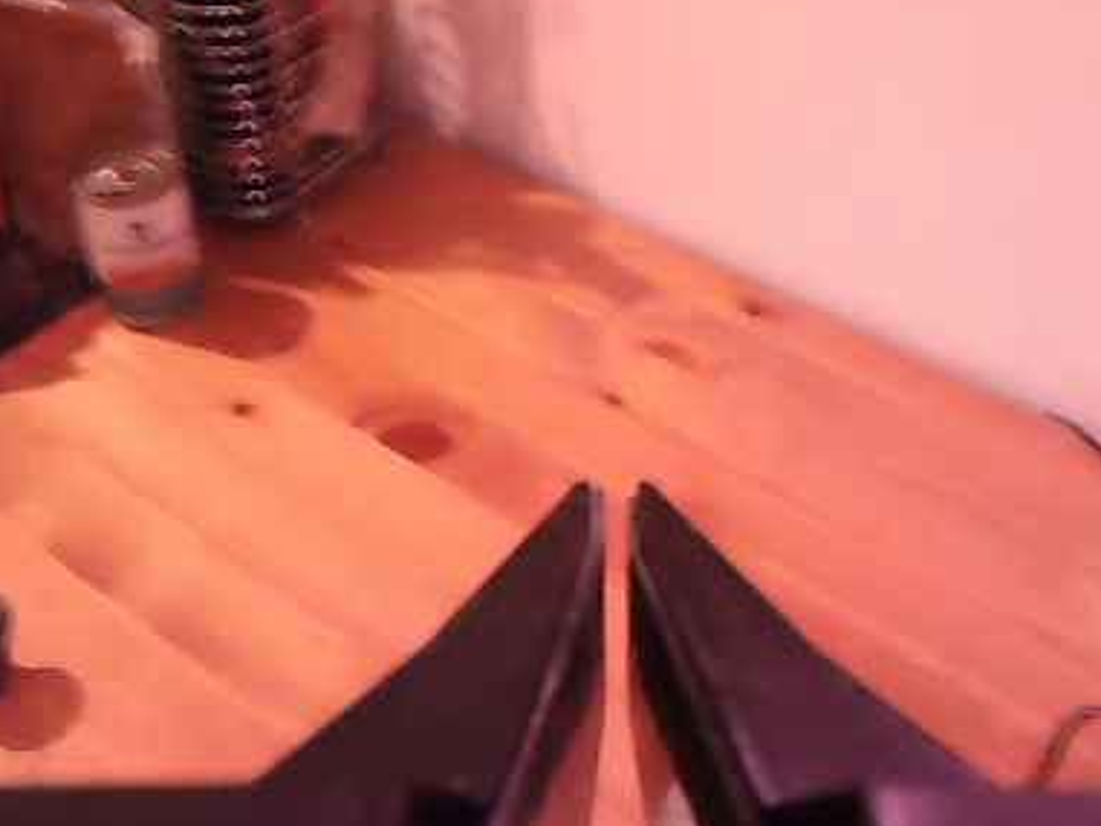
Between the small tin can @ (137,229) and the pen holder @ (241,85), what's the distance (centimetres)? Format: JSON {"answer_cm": 10.4}
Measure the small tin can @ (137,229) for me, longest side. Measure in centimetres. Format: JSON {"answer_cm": 9.1}
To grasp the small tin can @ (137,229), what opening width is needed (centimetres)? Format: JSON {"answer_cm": 5.7}
